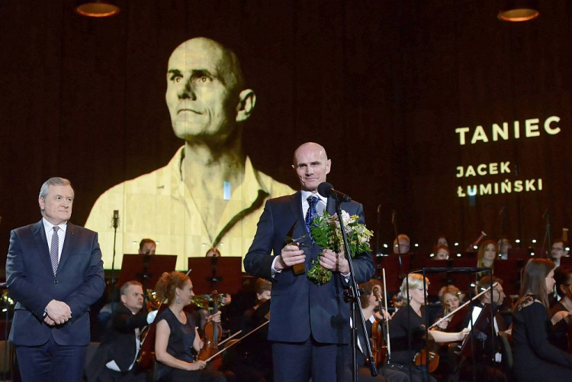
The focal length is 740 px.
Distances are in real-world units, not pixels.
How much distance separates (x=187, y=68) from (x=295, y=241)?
28.0ft

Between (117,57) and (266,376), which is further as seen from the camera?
(117,57)

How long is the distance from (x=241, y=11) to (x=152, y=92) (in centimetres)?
230

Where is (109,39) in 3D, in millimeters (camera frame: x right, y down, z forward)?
(-2487, -2132, 10406)

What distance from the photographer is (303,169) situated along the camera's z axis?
3158mm

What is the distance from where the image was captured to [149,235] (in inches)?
423

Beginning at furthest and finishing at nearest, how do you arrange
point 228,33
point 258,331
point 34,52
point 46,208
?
point 228,33 > point 34,52 > point 258,331 > point 46,208

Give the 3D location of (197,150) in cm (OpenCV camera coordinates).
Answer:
(-135, -61, 1130)

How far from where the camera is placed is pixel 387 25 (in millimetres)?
13977

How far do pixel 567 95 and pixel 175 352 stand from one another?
8.65 m

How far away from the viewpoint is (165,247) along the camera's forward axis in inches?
431

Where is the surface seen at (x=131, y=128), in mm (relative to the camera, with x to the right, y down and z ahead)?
(-2215, -891, 10594)

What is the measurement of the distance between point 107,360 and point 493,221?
8358 mm

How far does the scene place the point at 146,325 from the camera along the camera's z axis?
639 cm

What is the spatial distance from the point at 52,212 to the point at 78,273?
0.34 metres

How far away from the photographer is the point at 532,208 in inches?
482

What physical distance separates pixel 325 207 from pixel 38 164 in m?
7.19

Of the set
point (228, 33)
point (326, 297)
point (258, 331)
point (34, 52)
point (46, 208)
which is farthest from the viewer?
point (228, 33)

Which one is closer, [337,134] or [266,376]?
[266,376]

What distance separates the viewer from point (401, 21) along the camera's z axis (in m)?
14.1

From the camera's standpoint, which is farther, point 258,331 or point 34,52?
point 34,52

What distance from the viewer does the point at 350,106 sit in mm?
13305

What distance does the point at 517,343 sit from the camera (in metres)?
5.05
